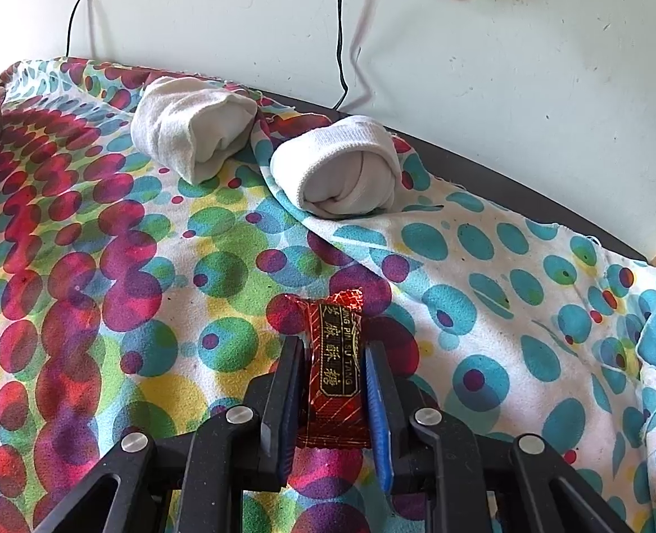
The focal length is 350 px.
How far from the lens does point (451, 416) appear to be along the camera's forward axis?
0.251 feet

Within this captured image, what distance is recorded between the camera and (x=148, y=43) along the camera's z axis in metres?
0.283

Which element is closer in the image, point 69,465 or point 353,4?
point 69,465

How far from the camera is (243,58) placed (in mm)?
262

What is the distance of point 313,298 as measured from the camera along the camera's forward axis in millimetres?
144

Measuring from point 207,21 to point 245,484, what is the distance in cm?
34.1

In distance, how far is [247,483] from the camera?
0.066 meters

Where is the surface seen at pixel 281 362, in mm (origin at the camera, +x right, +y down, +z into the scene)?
(-14, 29, 103)

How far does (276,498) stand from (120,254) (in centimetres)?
12.9

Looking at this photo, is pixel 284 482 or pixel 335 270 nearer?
pixel 284 482

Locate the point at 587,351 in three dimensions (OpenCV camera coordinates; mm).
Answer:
(137, 46, 140)

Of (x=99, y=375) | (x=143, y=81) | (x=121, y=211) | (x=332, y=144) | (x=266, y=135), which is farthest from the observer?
(x=143, y=81)

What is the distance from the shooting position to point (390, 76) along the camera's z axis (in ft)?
0.744

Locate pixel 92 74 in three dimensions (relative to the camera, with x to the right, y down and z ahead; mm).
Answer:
(-232, -187, 240)

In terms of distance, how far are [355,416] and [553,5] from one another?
25.3 centimetres

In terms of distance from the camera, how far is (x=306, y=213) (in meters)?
0.160

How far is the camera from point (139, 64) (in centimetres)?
30.9

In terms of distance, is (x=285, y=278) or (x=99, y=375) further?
(x=285, y=278)

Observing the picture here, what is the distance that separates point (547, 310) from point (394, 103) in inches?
7.27

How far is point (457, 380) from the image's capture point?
4.99 inches

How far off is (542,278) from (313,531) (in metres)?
0.169

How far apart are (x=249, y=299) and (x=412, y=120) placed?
0.626 feet

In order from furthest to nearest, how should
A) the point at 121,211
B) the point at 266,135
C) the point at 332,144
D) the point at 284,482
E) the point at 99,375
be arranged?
the point at 266,135, the point at 121,211, the point at 332,144, the point at 99,375, the point at 284,482
